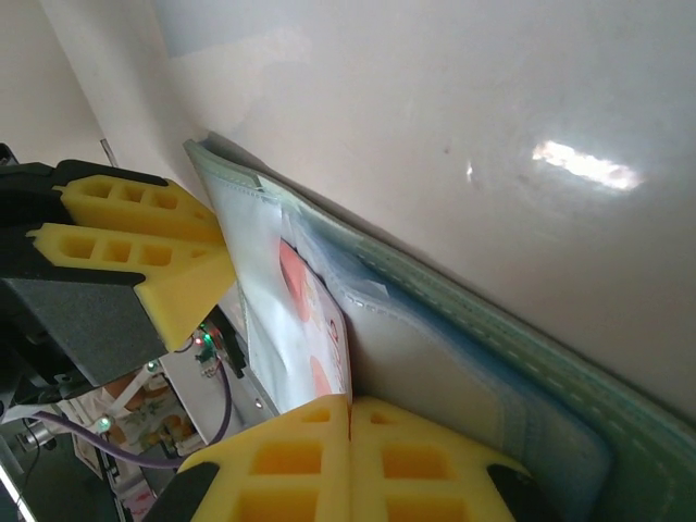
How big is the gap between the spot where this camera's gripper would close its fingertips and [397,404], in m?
0.011

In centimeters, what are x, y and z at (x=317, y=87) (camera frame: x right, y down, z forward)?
(-0.5, -3.0, 7.3)

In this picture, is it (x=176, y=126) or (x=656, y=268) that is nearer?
(x=656, y=268)

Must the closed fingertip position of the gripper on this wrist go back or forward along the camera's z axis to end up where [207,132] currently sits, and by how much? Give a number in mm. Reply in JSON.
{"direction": "forward", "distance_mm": 47}

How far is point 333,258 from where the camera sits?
0.093 meters

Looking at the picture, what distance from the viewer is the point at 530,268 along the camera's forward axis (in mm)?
52

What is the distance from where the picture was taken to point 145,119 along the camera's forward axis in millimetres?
229

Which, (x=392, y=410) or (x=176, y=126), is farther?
(x=176, y=126)

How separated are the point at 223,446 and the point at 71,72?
602mm

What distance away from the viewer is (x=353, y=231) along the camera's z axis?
83mm

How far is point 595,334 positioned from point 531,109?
0.026m

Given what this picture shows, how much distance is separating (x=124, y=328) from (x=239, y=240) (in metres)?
0.048

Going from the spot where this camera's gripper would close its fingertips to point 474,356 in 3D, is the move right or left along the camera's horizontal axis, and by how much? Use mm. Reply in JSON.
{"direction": "right", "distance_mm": 19}

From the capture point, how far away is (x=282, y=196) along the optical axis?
0.106 metres

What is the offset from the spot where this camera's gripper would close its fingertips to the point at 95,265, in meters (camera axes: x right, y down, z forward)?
(-0.079, -0.032, 0.037)

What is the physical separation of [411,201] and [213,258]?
0.342 feet

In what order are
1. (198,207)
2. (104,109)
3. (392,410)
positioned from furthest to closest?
(104,109) → (198,207) → (392,410)

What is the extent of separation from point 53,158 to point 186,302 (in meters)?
0.543

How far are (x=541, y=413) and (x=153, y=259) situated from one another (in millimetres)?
130

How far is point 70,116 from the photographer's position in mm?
541

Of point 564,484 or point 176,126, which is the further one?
point 176,126

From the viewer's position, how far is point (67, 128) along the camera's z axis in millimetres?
547

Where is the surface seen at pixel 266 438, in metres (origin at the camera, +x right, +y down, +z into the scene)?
(-0.013, 0.030, 0.071)

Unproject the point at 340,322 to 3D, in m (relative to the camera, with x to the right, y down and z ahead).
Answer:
(-0.001, 0.014, 0.097)

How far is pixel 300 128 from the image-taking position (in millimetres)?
85

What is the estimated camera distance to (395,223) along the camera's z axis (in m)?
0.072

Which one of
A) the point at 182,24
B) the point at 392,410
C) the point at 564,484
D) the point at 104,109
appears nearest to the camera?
the point at 564,484
